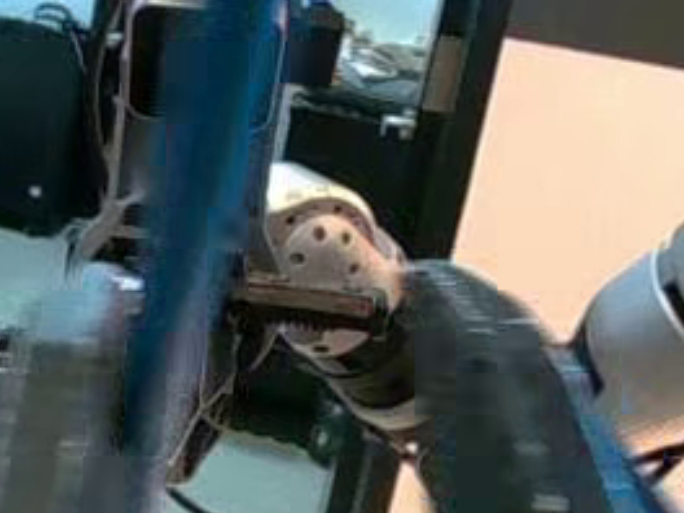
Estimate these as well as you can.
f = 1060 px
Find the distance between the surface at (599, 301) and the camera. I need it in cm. 41.1 cm.
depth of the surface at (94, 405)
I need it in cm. 7.7 cm.
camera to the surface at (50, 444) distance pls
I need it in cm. 7.3 cm.
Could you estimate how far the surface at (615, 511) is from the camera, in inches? 3.1 in.
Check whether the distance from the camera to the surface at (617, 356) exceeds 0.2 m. Yes.
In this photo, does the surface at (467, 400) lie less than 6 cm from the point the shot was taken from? No.
